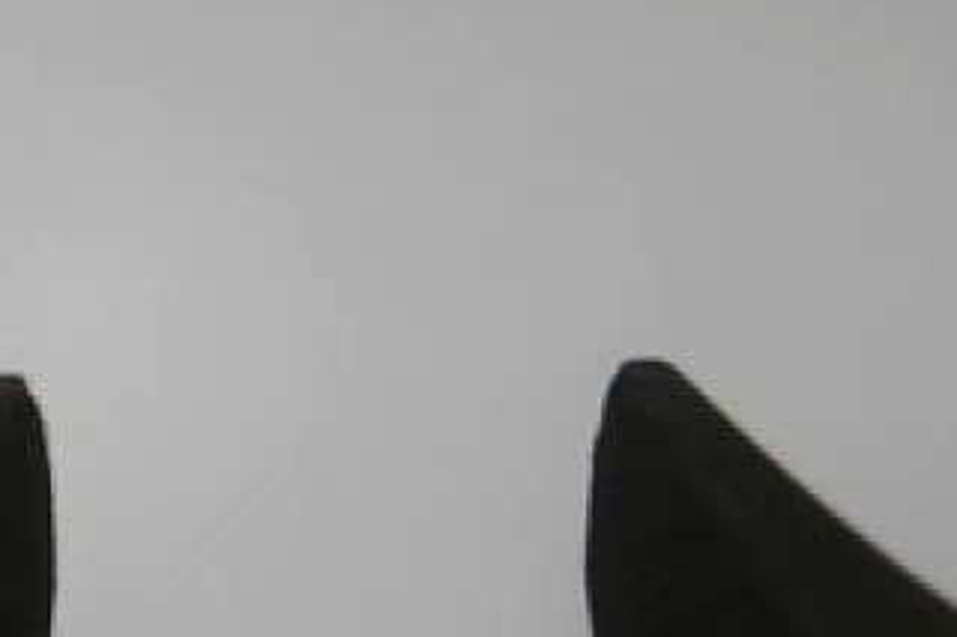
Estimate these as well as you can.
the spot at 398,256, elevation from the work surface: 0 centimetres.
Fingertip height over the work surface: 21 centimetres.
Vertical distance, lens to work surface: 33 centimetres.
